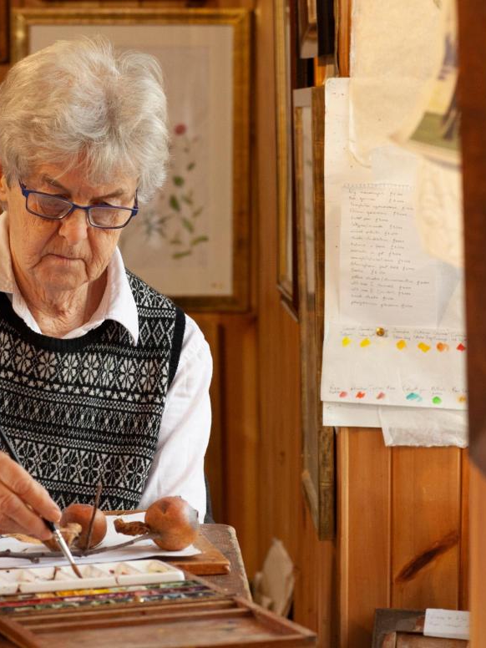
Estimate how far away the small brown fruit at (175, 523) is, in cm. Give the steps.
Edges: (144, 522), (199, 522)
Actual span ~ 5.5 cm
Span in the image = 199 - 144 = 55 px
Focal length ~ 2480 px
Depth = focal length * actual span / span in the image = 2480 * 5.5 / 55 = 248.0 cm
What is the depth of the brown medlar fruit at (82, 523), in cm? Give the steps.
Edges: (59, 522), (107, 522)
Actual span ~ 4.8 cm
Span in the image = 107 - 59 = 48 px
Depth = focal length * actual span / span in the image = 2480 * 4.8 / 48 = 248.0 cm
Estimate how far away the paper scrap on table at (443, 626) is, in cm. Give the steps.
Edges: (424, 621), (469, 626)
Actual span ~ 5.1 cm
Span in the image = sqrt((469 - 424)**2 + (626 - 621)**2) = 45 px
Depth = focal length * actual span / span in the image = 2480 * 5.1 / 45 = 281.1 cm
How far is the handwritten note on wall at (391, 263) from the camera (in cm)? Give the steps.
Edges: (385, 182), (385, 328)
Actual span ~ 16.9 cm
Span in the image = 328 - 182 = 146 px
Depth = focal length * actual span / span in the image = 2480 * 16.9 / 146 = 287.1 cm
